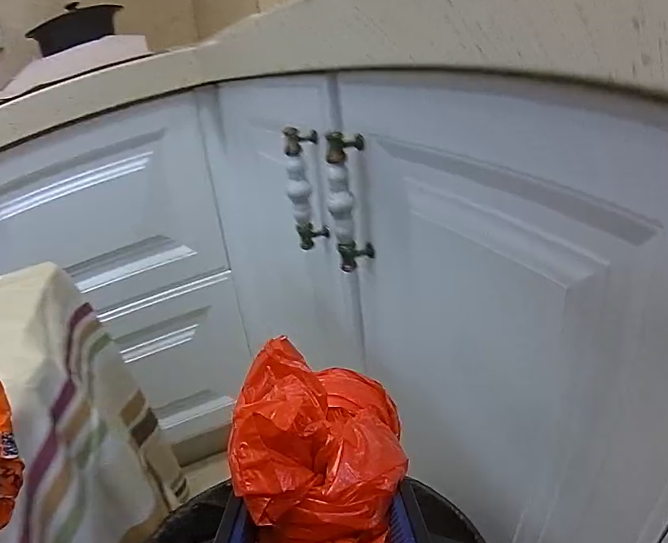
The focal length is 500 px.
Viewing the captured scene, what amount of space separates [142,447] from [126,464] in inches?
6.56

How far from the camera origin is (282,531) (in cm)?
9.4

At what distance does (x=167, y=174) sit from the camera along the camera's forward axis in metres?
0.735

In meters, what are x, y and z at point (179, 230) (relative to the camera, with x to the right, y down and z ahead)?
(-0.244, -0.072, 0.777)

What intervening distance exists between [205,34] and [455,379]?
107.5 cm

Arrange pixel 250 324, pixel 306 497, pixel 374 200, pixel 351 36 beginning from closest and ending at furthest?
pixel 306 497 → pixel 351 36 → pixel 374 200 → pixel 250 324

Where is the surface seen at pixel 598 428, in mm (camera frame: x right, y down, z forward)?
(139, 75, 225)

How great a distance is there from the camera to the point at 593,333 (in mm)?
220

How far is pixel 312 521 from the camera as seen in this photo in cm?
9.2

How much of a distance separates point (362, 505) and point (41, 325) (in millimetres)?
315

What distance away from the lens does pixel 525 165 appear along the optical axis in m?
0.233

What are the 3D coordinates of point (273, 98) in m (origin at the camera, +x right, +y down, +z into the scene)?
(-0.062, -0.188, 0.513)

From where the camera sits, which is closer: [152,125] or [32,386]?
[32,386]

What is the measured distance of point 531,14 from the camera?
0.535ft

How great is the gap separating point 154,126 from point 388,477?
71.3 cm

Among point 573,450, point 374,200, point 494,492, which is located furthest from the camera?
point 374,200

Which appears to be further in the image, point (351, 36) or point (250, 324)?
point (250, 324)

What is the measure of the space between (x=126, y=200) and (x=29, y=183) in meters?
0.156

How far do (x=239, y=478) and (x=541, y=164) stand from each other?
0.654 ft

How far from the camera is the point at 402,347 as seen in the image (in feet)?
1.367

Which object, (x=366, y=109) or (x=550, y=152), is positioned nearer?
(x=550, y=152)

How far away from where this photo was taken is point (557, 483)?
0.865ft

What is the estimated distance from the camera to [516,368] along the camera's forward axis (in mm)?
282
